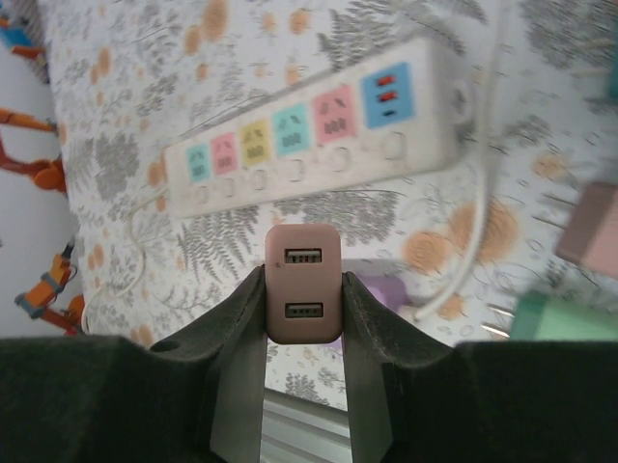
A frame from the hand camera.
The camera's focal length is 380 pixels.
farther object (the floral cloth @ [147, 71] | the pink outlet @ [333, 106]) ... the floral cloth
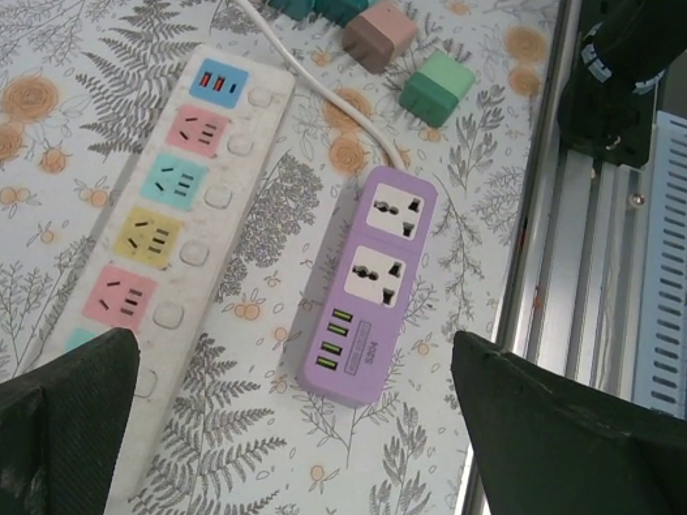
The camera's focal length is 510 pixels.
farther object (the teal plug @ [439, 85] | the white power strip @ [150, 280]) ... the teal plug
